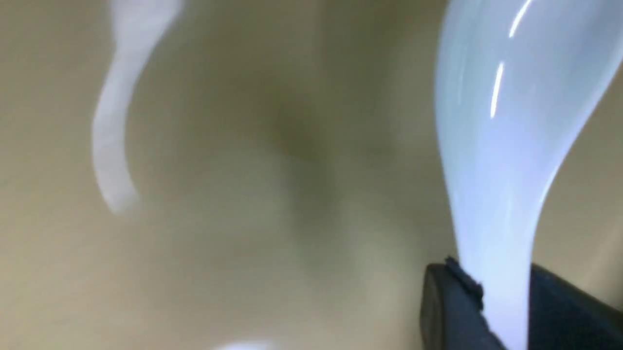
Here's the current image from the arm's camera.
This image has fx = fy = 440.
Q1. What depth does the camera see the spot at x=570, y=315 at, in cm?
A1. 8.8 cm

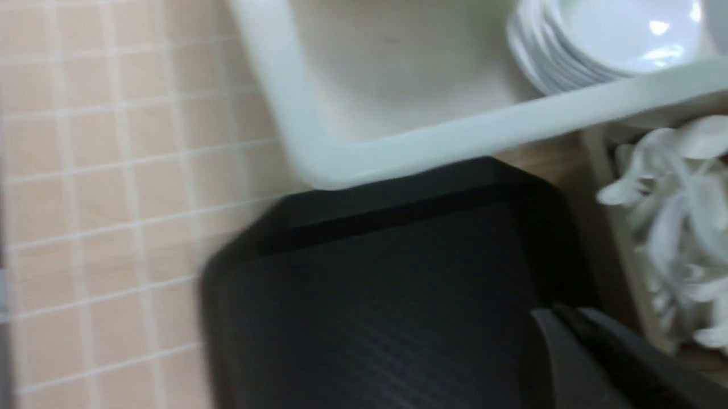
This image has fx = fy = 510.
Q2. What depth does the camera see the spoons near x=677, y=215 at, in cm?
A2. 39.9 cm

